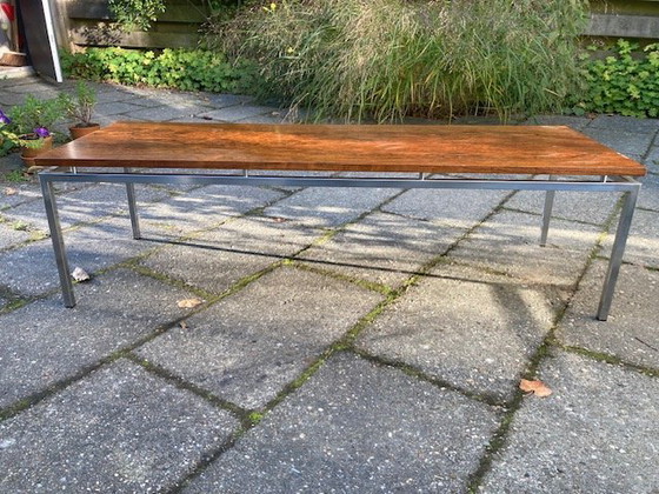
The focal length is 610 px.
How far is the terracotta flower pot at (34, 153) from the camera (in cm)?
384.4
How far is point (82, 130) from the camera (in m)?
4.195
